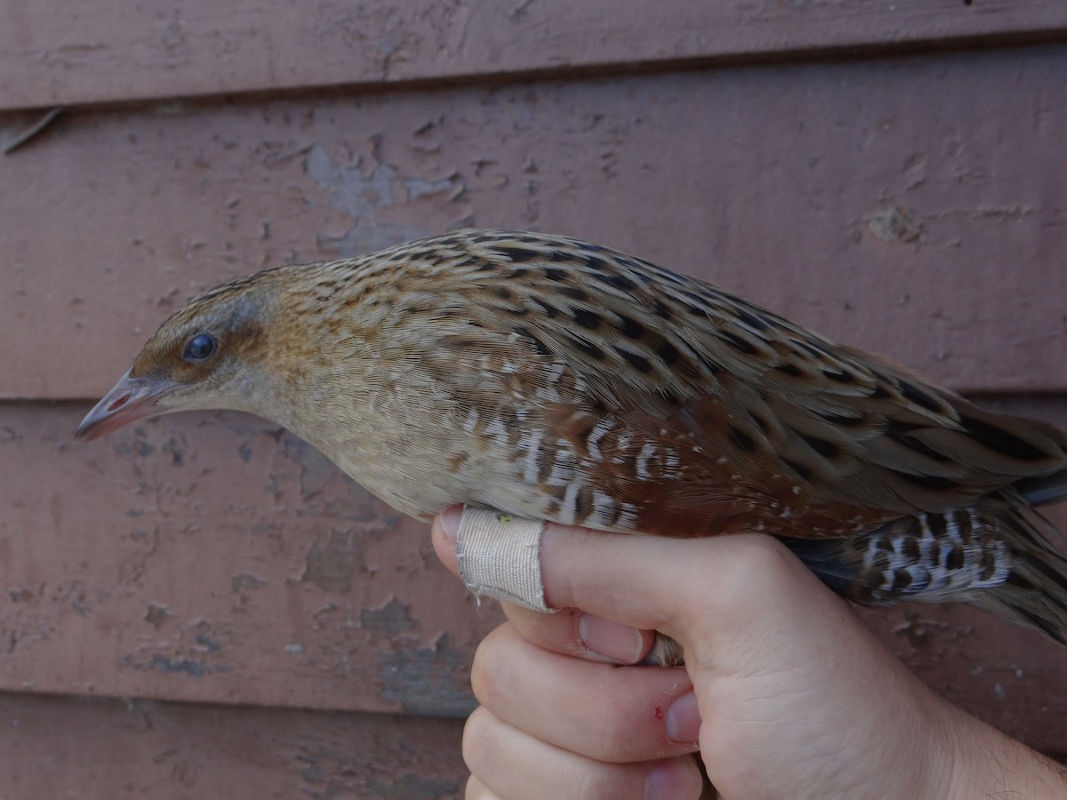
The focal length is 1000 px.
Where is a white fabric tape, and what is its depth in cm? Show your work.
Pixel: (501, 556)
Edges: (464, 507), (549, 612)
Size in the image = sqrt((549 - 464)**2 + (612 - 507)**2) = 135 px
Physical size ~ 3.0 cm
Distance = focal length * physical size / size in the image = 1000 * 3.0 / 135 = 22.2 cm
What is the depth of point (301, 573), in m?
0.322
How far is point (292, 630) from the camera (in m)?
0.325
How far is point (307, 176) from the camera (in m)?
0.307
